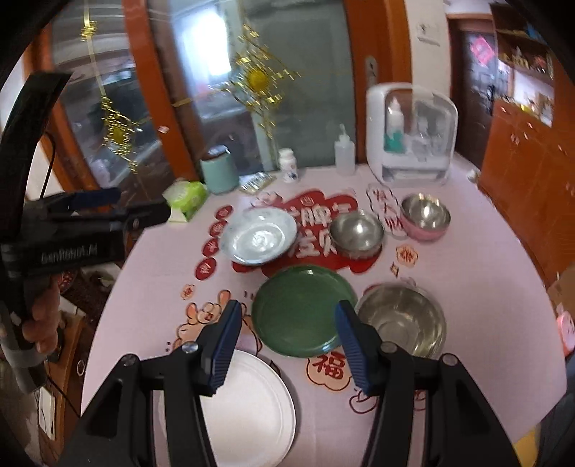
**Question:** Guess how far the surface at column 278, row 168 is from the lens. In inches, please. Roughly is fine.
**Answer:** 30 inches

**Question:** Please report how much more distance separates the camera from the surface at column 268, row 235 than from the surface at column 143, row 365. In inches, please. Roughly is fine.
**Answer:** 17 inches

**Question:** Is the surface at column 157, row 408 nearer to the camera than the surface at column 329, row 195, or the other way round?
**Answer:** the surface at column 157, row 408

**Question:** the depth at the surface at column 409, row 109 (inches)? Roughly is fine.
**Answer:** 18 inches

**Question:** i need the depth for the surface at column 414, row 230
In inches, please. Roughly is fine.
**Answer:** 16 inches

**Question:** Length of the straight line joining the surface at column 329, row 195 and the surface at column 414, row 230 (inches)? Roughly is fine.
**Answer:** 11 inches

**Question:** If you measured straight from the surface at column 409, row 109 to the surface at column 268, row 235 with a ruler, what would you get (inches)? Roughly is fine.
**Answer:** 20 inches

